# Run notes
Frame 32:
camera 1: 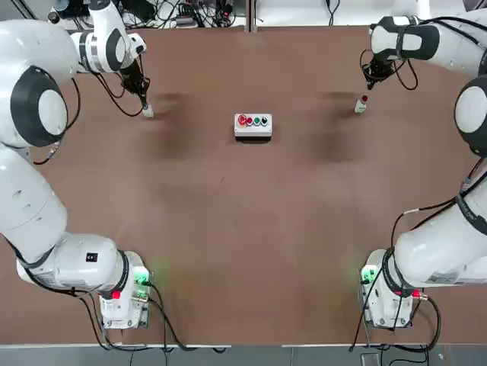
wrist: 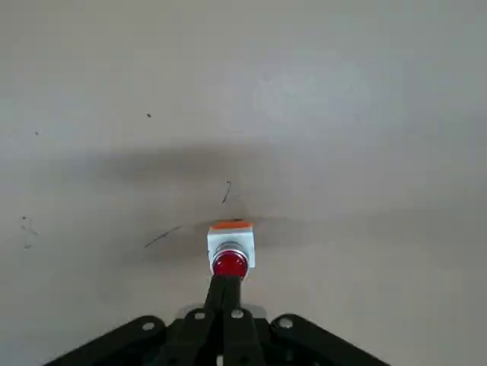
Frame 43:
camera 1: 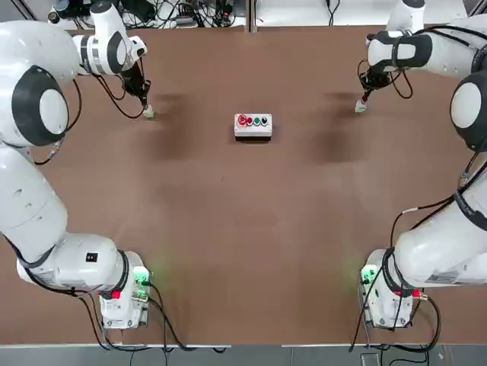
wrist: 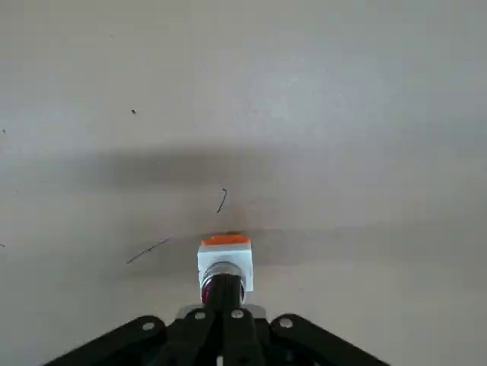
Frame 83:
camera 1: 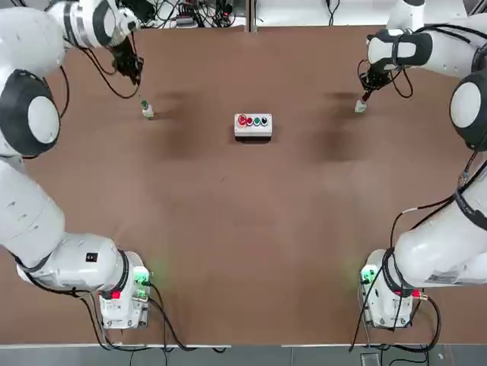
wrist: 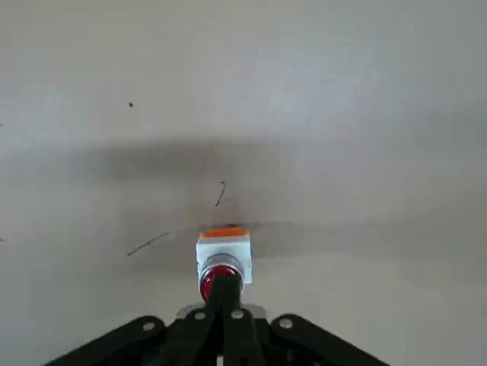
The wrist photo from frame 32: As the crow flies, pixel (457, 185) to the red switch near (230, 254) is nine inches.
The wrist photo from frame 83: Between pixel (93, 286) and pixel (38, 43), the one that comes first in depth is pixel (38, 43).
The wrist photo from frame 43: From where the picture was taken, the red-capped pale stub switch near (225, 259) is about eight inches away.
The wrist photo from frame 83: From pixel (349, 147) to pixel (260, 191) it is three inches.
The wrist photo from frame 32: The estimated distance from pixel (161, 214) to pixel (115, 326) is five inches.
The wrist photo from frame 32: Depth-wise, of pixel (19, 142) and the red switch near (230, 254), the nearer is the red switch near (230, 254).
